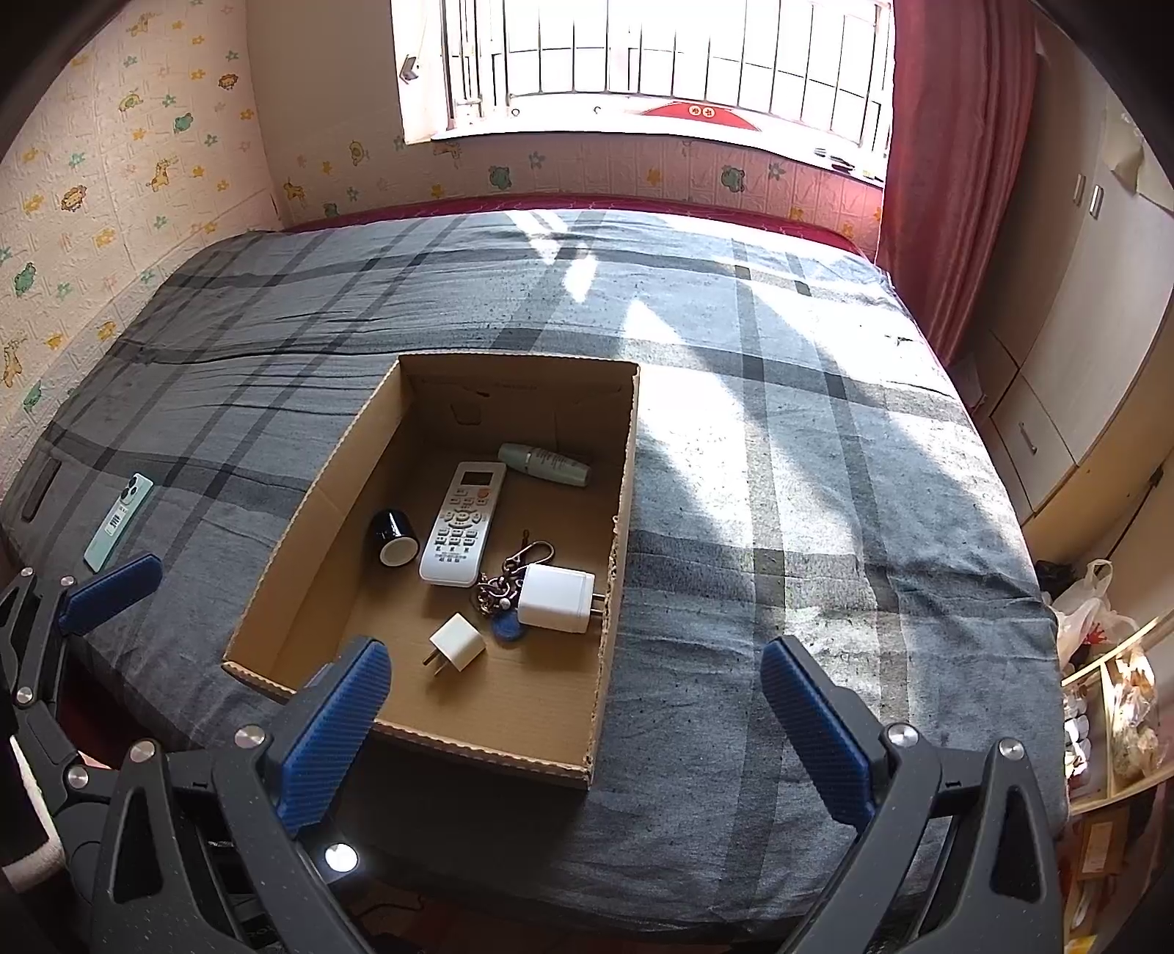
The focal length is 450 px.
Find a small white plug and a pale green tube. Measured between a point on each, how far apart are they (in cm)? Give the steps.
Small white plug: pixel (457, 644), depth ≈ 29.1 cm
Pale green tube: pixel (545, 464), depth ≈ 39.9 cm
Gap across the image ≈ 14.2 cm
Depth gap = 39.9 − 29.1 = 10.8 cm
Distance = √(gap across the image² + depth gap²) = √(14.2² + 10.8²) = 17.8 cm
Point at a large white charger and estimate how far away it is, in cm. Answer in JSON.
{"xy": [556, 596], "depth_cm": 30.9}
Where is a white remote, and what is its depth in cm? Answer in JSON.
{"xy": [463, 523], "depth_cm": 36.0}
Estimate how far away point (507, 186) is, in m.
1.123
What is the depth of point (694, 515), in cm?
38.5
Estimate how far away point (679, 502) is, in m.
0.394
